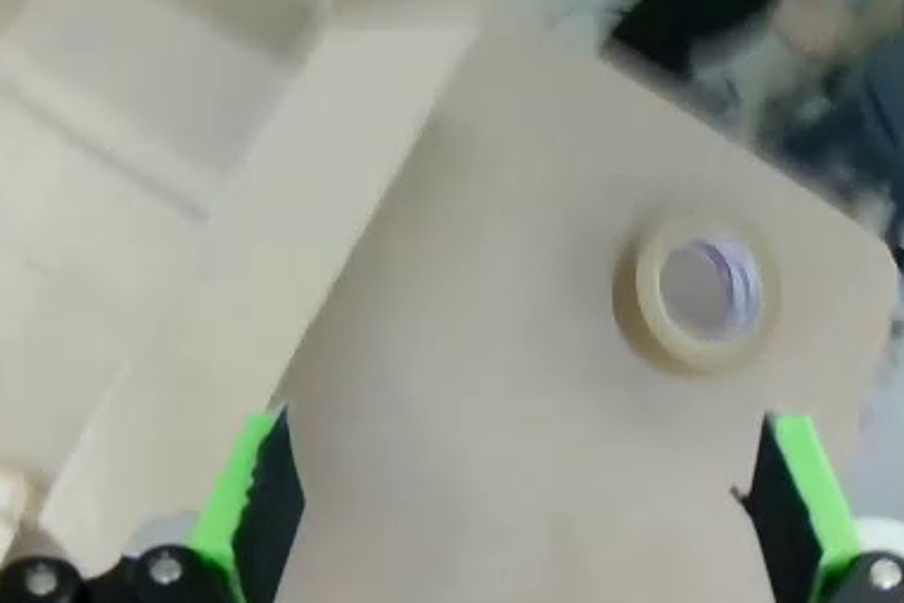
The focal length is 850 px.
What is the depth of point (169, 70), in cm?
58.9
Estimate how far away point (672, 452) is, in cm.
57.4
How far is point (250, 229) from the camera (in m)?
0.464
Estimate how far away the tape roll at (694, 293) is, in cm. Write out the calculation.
Actual size ≈ 11.6 cm
Edges: (615, 294), (777, 294)
Size in the image = 777 − 615 = 162 px
Depth = focal length × actual size ÷ size in the image = 850 × 11.6 ÷ 162 = 60.9 cm
